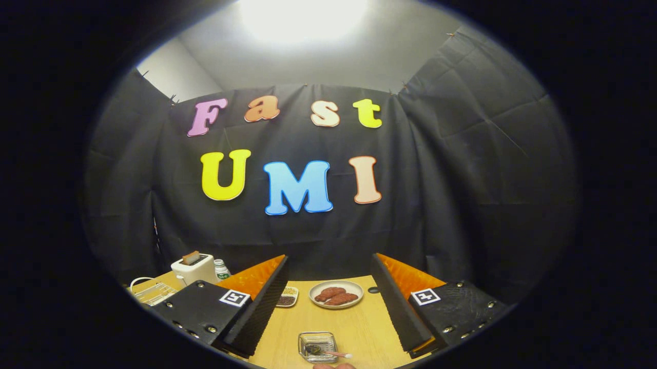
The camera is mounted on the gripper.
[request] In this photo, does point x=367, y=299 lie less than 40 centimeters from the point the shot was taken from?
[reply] No.
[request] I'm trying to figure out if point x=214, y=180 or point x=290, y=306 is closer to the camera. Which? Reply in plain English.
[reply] Between point x=214, y=180 and point x=290, y=306, the one more in the foreground is point x=290, y=306.
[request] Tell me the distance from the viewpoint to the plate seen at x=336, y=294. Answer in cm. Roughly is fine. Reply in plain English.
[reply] The distance between the lens and the plate seen at x=336, y=294 is 51 centimeters.
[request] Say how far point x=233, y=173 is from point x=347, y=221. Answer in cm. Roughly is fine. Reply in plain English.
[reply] In the real scene, point x=233, y=173 and point x=347, y=221 are separated by 67 centimeters, point to point.
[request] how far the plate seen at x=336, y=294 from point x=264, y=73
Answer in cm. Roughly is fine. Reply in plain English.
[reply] Point x=264, y=73 lies at a distance from the plate seen at x=336, y=294 of about 188 centimeters.
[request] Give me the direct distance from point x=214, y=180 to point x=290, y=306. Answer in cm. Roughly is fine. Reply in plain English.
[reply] A straight line from point x=214, y=180 to point x=290, y=306 would be 78 centimeters long.
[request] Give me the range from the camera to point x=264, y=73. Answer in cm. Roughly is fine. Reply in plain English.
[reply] In camera coordinates, point x=264, y=73 has a depth of 106 centimeters.
